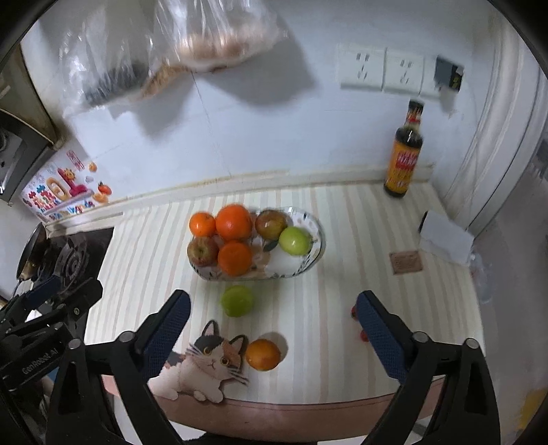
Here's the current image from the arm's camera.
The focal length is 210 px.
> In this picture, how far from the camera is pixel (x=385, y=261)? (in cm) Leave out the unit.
38.0
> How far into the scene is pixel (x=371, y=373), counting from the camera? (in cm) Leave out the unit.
27.1
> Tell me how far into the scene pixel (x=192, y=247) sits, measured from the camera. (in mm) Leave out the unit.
383
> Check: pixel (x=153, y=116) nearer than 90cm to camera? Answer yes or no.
Yes.
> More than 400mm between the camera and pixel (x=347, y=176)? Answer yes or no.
Yes.
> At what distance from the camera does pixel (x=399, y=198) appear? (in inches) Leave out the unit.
17.9
